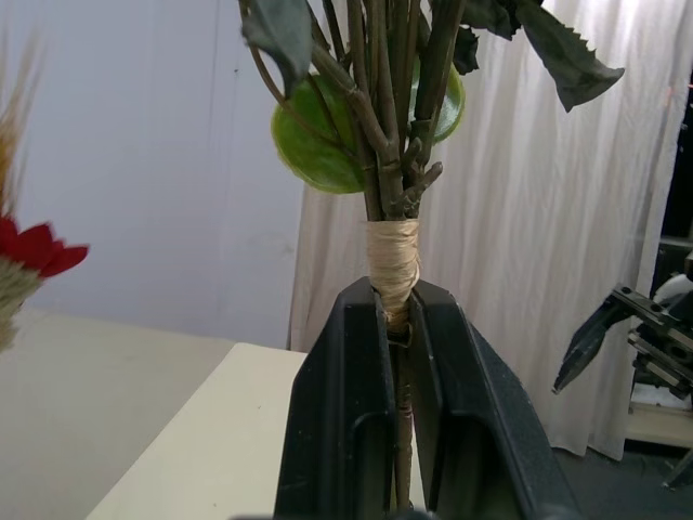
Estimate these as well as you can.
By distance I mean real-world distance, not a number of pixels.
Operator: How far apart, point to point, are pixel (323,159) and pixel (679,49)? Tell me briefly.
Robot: The 3D distance between pixel (323,159) and pixel (679,49) comes to 167.4 cm.
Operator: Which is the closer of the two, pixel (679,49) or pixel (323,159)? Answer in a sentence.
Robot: Comparing pixel (679,49) with pixel (323,159), the nearer to the camera is pixel (323,159).
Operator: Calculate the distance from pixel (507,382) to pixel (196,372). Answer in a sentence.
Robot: Measured point to point, pixel (507,382) and pixel (196,372) are 57.4 cm apart.
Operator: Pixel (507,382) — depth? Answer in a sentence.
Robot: In this image, the depth of pixel (507,382) is roughly 6.6 cm.
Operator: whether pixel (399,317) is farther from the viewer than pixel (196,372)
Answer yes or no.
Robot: No.
